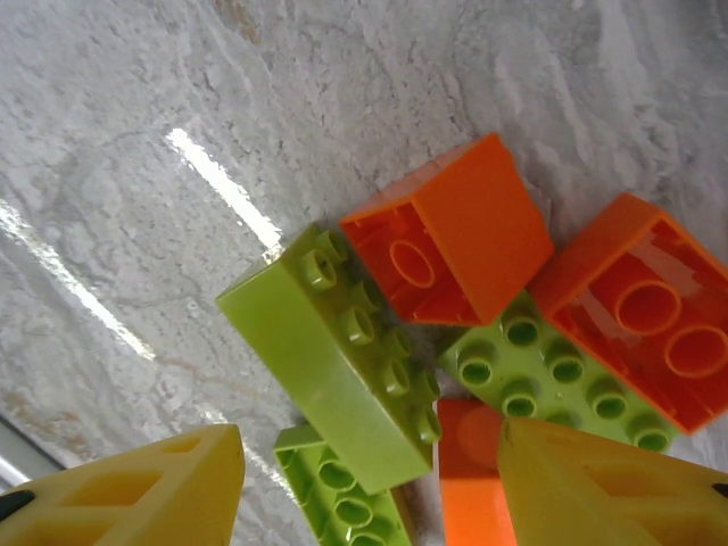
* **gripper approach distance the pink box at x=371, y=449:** No pink box in this image
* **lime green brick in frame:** Yes
